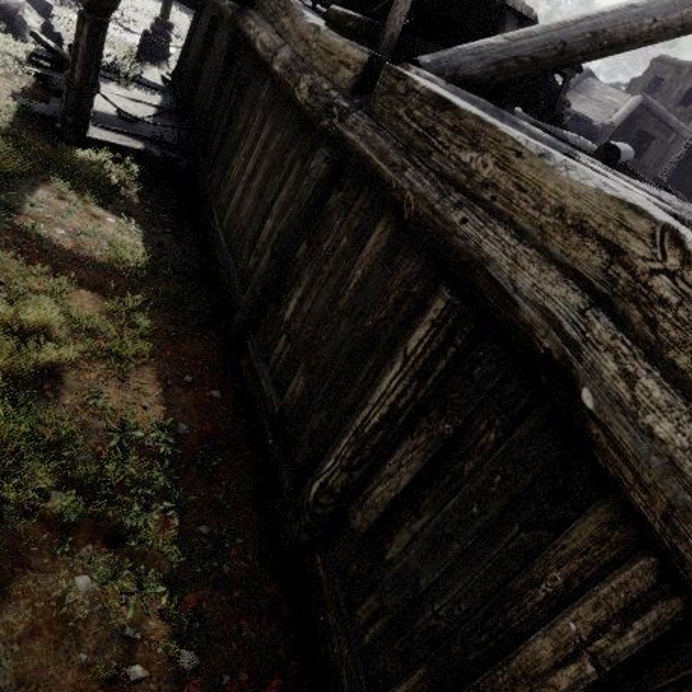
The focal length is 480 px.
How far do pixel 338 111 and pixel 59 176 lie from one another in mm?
4614

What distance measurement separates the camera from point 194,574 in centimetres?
345

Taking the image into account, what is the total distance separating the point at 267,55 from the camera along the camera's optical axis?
6155 mm

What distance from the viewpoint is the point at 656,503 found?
1823mm

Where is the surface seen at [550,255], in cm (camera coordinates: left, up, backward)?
(-100, 45, -243)

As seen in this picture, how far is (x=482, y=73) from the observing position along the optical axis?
4405 millimetres

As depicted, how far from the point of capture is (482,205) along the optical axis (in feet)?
9.27

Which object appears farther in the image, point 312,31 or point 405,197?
point 312,31

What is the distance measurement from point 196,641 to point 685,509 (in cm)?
279

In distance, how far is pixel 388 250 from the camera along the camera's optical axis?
3.51m

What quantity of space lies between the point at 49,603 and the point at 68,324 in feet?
8.59

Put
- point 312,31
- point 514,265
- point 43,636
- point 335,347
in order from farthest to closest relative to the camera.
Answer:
point 312,31
point 335,347
point 43,636
point 514,265

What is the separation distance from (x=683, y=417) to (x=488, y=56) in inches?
151

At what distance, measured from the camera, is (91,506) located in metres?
3.30

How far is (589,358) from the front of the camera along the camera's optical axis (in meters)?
2.11

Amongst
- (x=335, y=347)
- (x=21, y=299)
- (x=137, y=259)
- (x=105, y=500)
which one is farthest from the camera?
(x=137, y=259)

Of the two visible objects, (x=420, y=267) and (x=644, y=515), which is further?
(x=420, y=267)

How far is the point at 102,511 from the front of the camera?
3439 mm

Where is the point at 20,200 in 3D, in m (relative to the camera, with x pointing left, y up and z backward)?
(4.09, 1.83, -5.77)

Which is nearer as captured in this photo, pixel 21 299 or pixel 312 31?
pixel 21 299

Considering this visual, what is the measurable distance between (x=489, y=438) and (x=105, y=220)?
19.9ft

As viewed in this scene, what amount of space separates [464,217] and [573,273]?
770 millimetres

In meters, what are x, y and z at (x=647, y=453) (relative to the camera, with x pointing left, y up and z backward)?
(-1.10, -0.39, -1.86)
